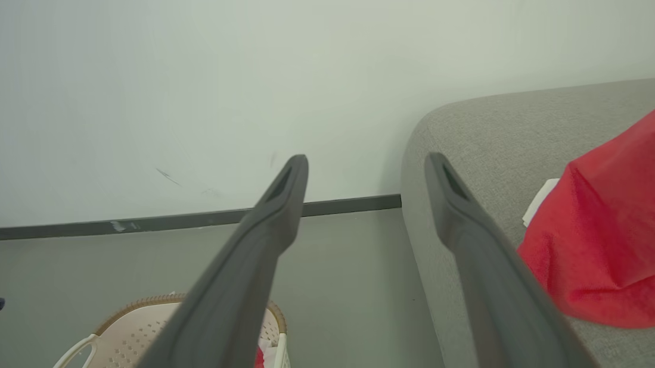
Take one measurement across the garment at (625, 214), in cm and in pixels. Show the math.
True span: about 12.9 cm
Edge pixels: (625, 131), (625, 327)
Span in pixels = 327 - 131 = 196 px
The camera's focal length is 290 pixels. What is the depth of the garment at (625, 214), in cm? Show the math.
Depth = focal length * true span / span in pixels = 290 * 12.9 / 196 = 19.1 cm
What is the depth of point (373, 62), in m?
0.541
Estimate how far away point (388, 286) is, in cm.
58.4
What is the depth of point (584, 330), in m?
0.192
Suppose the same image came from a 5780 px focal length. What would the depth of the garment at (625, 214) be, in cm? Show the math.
Depth = focal length * true span / span in pixels = 5780 * 12.9 / 196 = 380.4 cm
